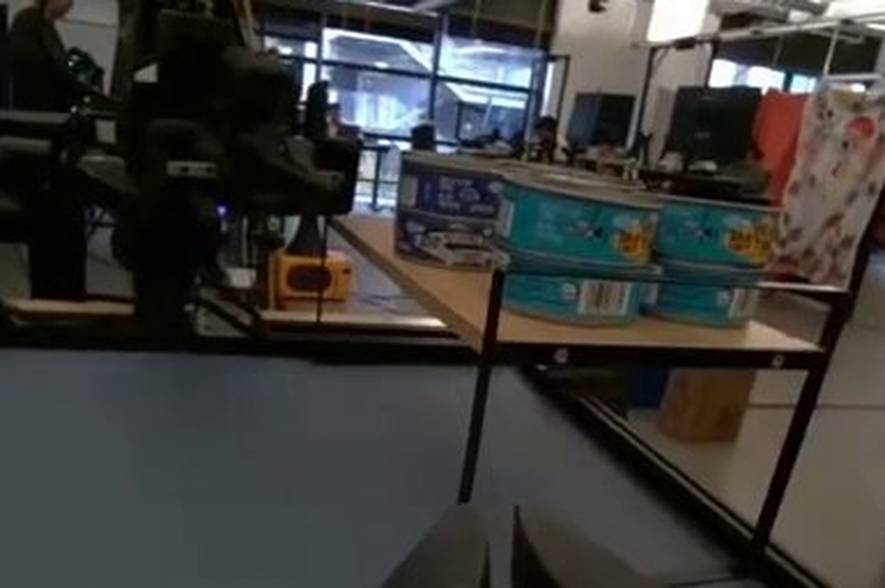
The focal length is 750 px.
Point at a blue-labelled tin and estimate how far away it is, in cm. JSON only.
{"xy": [711, 233], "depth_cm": 39.8}
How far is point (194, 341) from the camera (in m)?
0.73
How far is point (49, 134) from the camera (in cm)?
107.3
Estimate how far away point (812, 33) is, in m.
4.41
